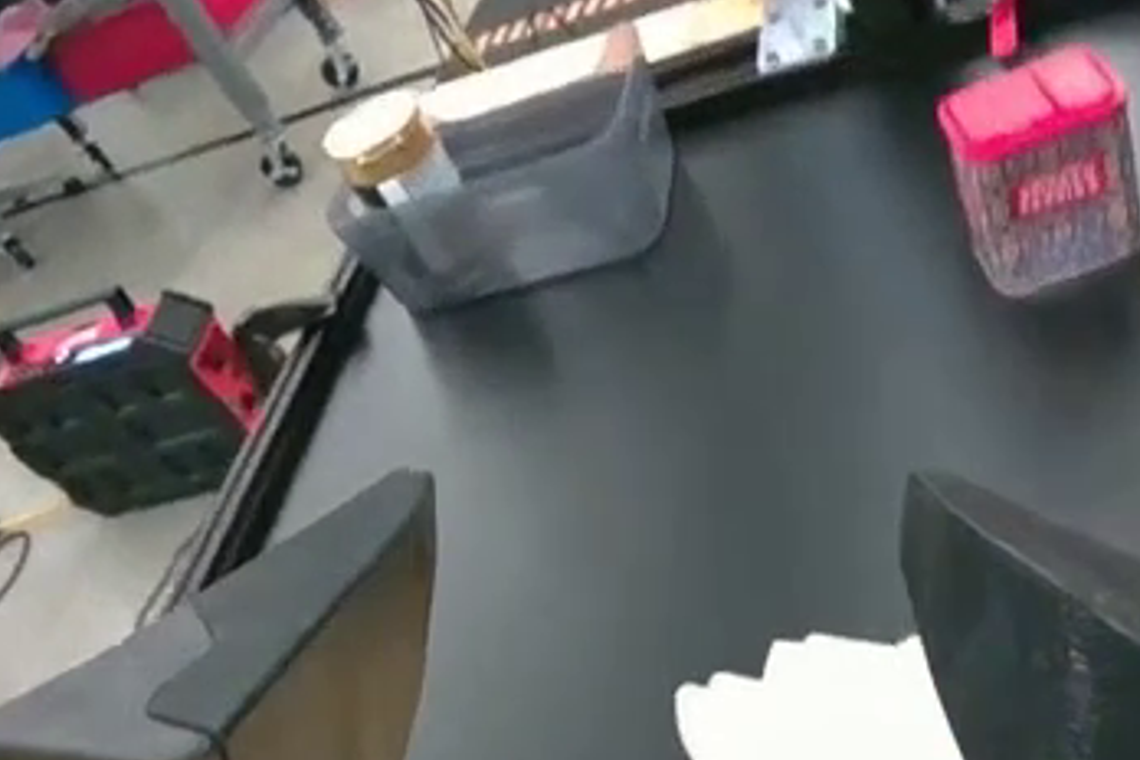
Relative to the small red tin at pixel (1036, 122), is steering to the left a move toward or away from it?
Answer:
Away from.
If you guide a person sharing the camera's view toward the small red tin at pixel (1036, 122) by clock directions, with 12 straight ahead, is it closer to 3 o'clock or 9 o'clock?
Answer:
3 o'clock.
